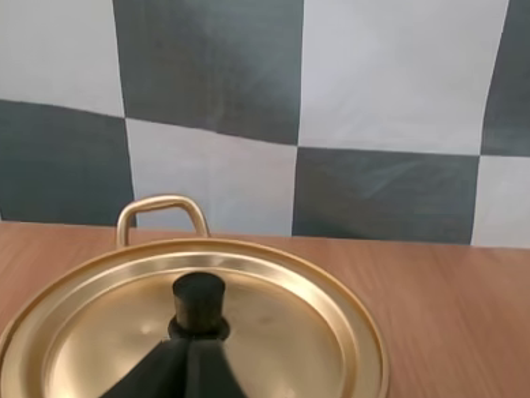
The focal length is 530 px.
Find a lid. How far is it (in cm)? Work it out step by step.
Location: (96, 357)
Endpoints: (17, 315), (381, 342)
Size in the image = √((381 - 17)² + (342 - 315)²) = 365 px
Real size ≈ 16.9 cm
Depth = focal length × real size / size in the image = 530 × 16.9 / 365 = 24.5 cm
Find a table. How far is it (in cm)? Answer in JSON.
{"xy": [525, 365], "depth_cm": 33.0}
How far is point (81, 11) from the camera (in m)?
0.433
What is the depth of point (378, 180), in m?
0.451
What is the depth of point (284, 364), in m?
0.236
